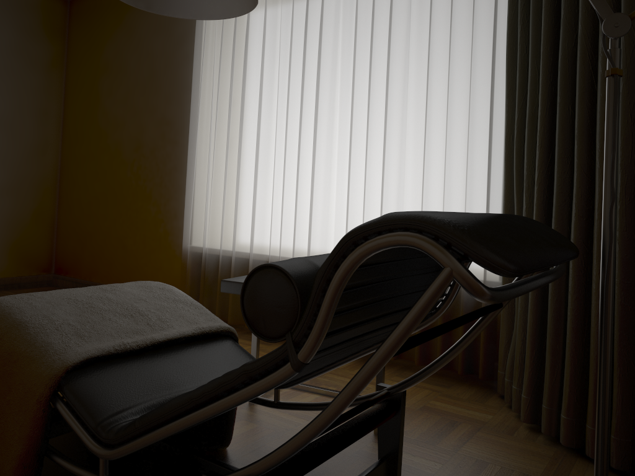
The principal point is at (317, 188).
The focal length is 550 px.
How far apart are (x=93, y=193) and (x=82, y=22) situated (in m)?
1.47

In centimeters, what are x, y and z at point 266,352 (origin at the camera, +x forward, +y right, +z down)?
(291, -27, 87)

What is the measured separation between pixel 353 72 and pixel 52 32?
3040 millimetres

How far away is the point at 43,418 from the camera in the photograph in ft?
3.95

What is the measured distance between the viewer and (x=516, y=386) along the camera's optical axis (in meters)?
2.15

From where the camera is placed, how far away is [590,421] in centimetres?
178

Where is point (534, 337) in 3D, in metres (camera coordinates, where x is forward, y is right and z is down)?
(2.04, 0.81, 0.55)

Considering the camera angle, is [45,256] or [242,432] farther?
[45,256]

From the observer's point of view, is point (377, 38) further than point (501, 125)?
Yes

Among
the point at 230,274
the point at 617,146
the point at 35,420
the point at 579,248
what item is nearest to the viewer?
the point at 617,146

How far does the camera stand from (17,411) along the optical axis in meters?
1.24

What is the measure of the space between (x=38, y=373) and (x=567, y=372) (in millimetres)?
1622

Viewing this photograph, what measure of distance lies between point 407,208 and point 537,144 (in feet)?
2.73

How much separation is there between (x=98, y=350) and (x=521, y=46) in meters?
1.94

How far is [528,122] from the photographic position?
218cm

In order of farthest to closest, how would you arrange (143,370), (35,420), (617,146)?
1. (143,370)
2. (35,420)
3. (617,146)

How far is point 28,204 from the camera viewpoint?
450 cm

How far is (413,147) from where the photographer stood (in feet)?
9.09

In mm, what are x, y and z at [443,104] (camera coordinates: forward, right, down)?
(2690, 617, -414)

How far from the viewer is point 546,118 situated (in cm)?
207

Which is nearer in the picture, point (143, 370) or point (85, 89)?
point (143, 370)

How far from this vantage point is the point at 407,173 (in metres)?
2.78

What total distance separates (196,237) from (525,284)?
2963mm
